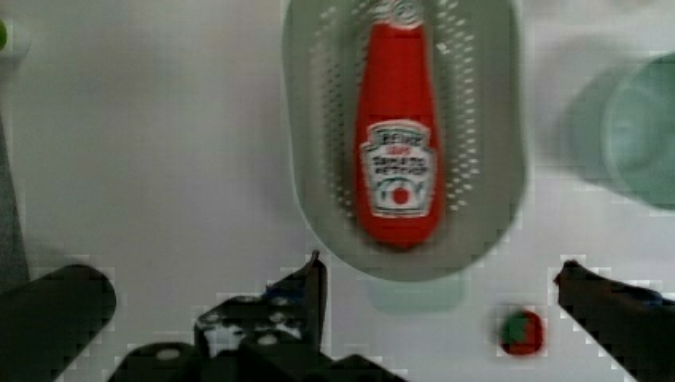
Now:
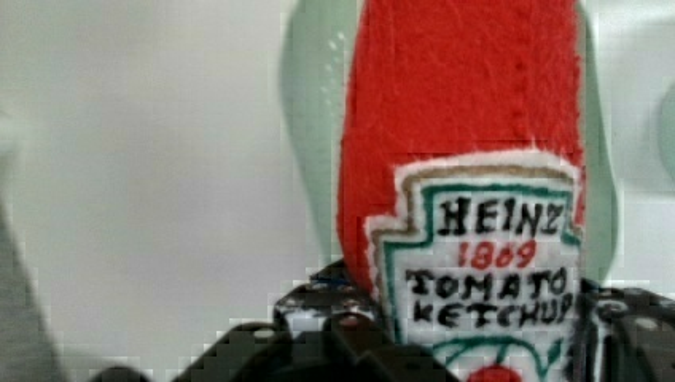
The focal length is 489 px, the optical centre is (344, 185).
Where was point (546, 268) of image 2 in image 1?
moved
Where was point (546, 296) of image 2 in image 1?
moved
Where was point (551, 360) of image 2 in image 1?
moved
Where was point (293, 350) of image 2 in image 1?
on the gripper
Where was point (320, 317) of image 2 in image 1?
moved
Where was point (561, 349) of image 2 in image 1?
moved
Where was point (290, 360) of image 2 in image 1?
on the gripper
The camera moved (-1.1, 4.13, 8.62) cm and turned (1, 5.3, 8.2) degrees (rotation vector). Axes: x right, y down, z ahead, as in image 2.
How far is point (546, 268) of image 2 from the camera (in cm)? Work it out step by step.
Match in image 1: it moved, so can't triangulate
Depth by eye ≈ 11.1 cm
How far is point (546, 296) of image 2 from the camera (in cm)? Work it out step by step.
Match in image 1: it moved, so can't triangulate
Depth by eye ≈ 11.3 cm
